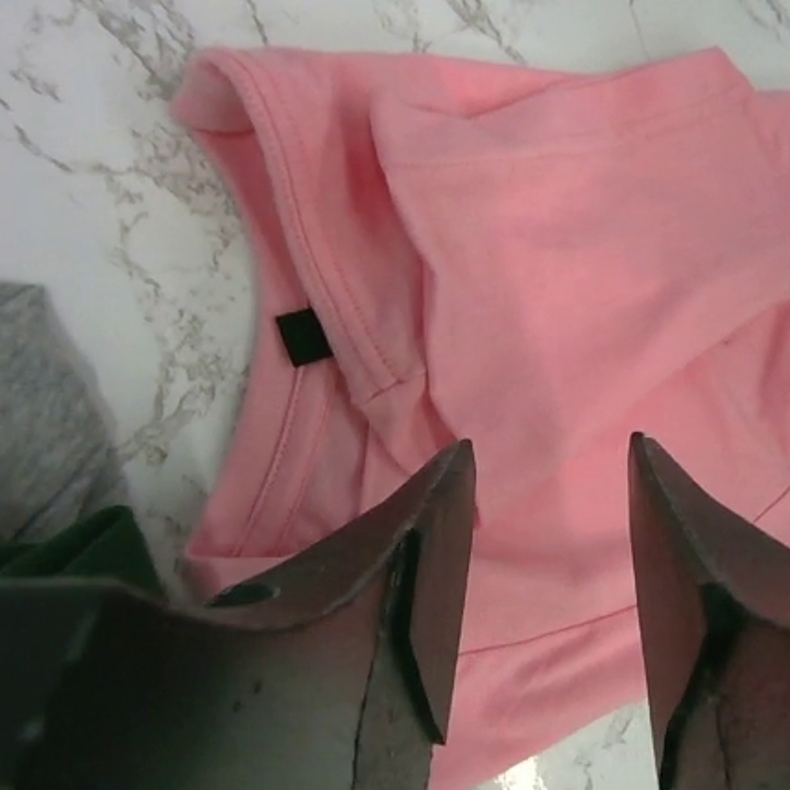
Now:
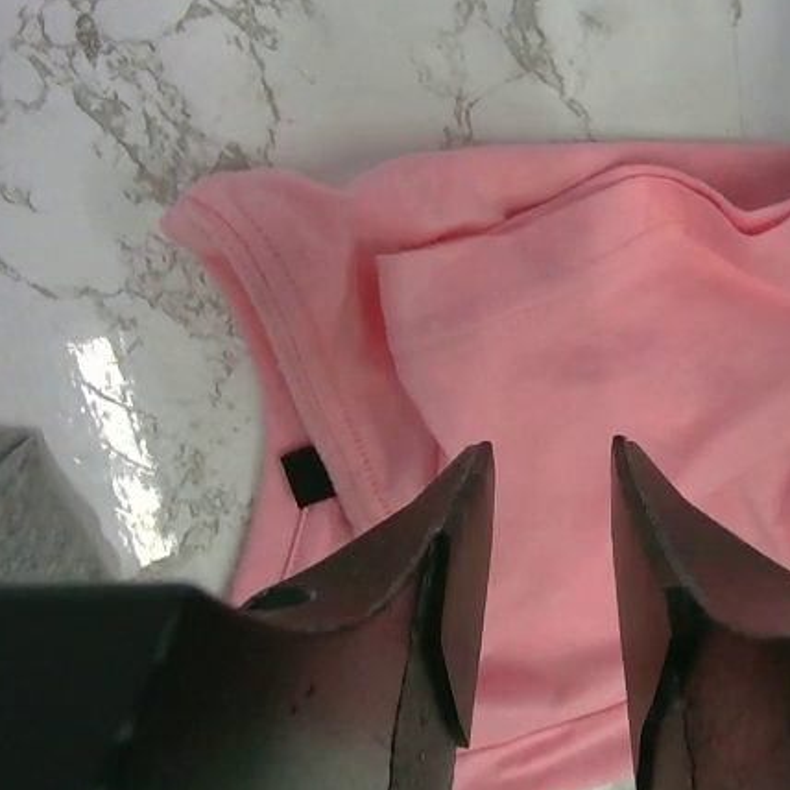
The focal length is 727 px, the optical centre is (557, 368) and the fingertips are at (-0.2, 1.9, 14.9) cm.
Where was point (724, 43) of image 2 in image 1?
[625, 15]
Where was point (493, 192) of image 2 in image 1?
[460, 93]
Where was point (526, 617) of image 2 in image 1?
[526, 475]
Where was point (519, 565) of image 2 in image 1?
[510, 418]
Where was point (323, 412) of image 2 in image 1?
[321, 272]
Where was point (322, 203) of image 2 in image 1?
[325, 66]
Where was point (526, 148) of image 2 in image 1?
[483, 65]
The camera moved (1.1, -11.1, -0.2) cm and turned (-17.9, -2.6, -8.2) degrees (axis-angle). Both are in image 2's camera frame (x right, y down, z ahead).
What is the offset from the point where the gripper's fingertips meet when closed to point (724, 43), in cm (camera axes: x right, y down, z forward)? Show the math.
Match in image 1: (625, 15)
Lens distortion: small
With the camera's turn undone = (625, 15) rotated by (17.9, 2.6, 8.2) degrees = (761, -312)
Shift in y = -312 - 43 = -355 px
Pixels from centre = -312 - 368 = -680 px
Depth = (focal length · move down - pixels from centre · move ahead) / shift = (727 · (-11.1) - (-680) · (-0.2)) / (-355) = (-8069.7 - 136) / (-355) = -8205.7 / (-355) = 23.1 cm
Right of the camera = (x - centre x) · depth / focal length = (724 - 557) · 23.1 / 727 = 5.3 cm
Down from the camera = (y - centre y) · depth / focal length = (43 - 368) · 23.1 / 727 = -10.3 cm
Offset = (right, down, depth) - fingertips = (5.3, -10.3, 23.1) - (-0.2, 1.9, 14.9) = (5.5, -12.2, 8.2) cm
Between the fingers? no
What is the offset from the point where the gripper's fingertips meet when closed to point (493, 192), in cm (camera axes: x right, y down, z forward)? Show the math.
Match in image 1: (460, 93)
Lens distortion: small
With the camera's turn undone = (460, 93) rotated by (17.9, 2.6, 8.2) degrees = (544, -222)
Shift in y = -222 - 192 = -414 px
Pixels from centre = -222 - 368 = -590 px
Depth = (focal length · move down - pixels from centre · move ahead) / shift = (727 · (-11.1) - (-590) · (-0.2)) / (-414) = (-8069.7 - 118) / (-414) = -8187.7 / (-414) = 19.8 cm
Right of the camera = (x - centre x) · depth / focal length = (493 - 557) · 19.8 / 727 = -1.7 cm
Down from the camera = (y - centre y) · depth / focal length = (192 - 368) · 19.8 / 727 = -4.8 cm
Offset = (right, down, depth) - fingertips = (-1.7, -4.8, 19.8) - (-0.2, 1.9, 14.9) = (-1.5, -6.7, 4.9) cm
Between the fingers? no
